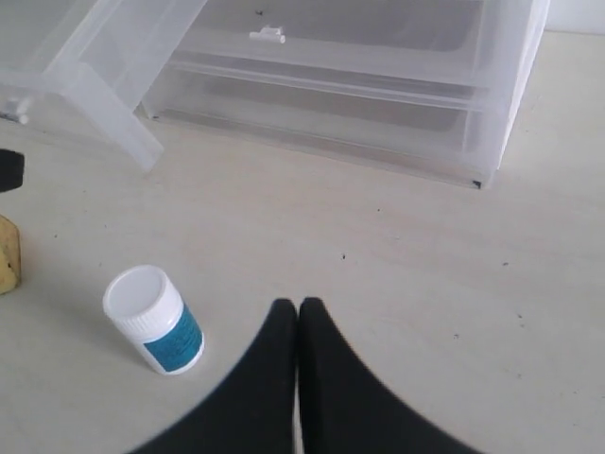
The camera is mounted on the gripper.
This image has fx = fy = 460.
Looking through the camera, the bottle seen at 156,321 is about 248 millimeters away.
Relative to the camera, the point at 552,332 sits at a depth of 277 millimeters.
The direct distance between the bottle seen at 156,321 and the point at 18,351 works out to 144 millimeters.
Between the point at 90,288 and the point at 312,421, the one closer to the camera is the point at 312,421.
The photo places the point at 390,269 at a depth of 326 millimeters.
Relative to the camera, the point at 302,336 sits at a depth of 96 millimeters.
